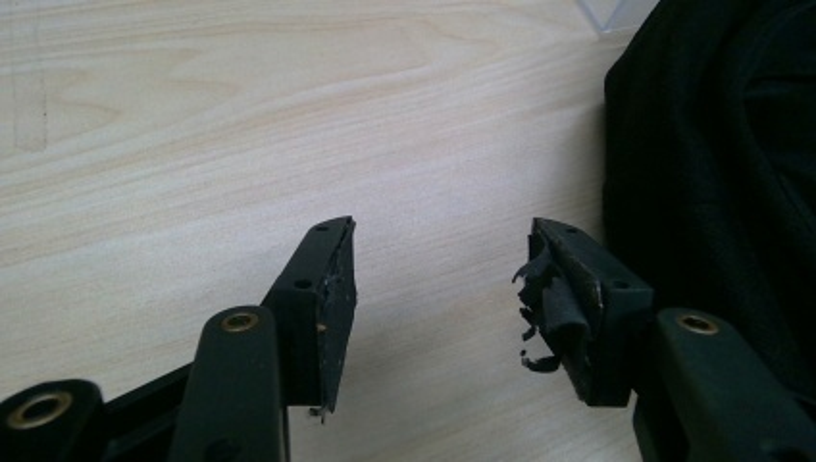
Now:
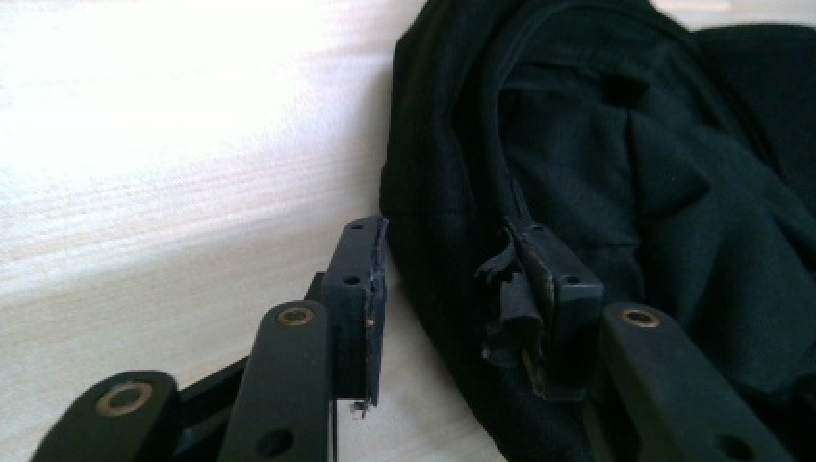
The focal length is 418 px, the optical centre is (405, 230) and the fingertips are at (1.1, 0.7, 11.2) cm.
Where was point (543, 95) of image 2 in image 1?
[800, 93]
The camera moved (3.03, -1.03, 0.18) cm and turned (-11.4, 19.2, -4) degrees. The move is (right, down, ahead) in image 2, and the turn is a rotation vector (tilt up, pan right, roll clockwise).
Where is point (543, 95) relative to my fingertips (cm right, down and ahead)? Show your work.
In image 1: (800, 93)
Lens distortion: small
Without the rotation = (800, 93) rotated by (11.4, -19.2, 4) degrees = (619, 55)
Disparity in x = 619 - 543 = 76 px
Pixels from centre = 619 - 405 = 214 px
Depth = (focal length × move right - pixels from centre × move ahead) / disparity = (418 × 3.03 - 214 × 0.18) / 76 = (1266.54 - 38.52) / 76 = 1228.02 / 76 = 16.2 cm
Right of the camera = (x - centre x) × depth / focal length = (543 - 405) × 16.2 / 418 = 5.3 cm
Down from the camera = (y - centre y) × depth / focal length = (95 - 230) × 16.2 / 418 = -5.2 cm
Offset = (right, down, depth) - fingertips = (5.3, -5.2, 16.2) - (1.1, 0.7, 11.2) = (4.2, -5.9, 5.0) cm
If I closed now, would that point be between the fingertips? no
